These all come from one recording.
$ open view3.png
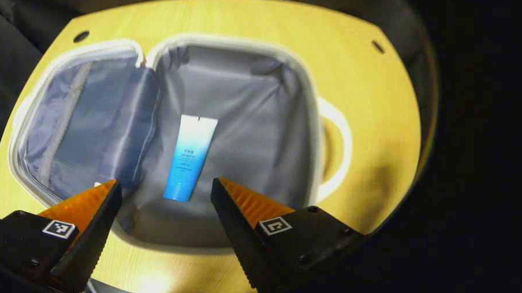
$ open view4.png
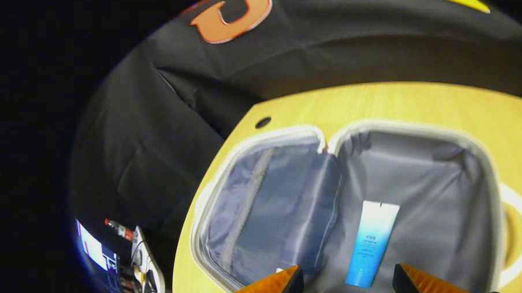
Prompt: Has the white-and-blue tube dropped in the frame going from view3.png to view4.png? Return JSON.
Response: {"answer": "yes"}

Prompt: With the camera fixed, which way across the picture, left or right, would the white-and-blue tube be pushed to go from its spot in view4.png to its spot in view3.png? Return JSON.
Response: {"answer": "left"}

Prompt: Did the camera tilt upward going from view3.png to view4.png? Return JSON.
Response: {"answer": "yes"}

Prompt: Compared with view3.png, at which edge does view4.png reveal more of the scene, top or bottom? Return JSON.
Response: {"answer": "top"}

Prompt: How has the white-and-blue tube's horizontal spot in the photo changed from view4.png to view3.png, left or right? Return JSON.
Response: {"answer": "left"}

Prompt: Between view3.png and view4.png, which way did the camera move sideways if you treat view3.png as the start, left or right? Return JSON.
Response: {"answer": "left"}

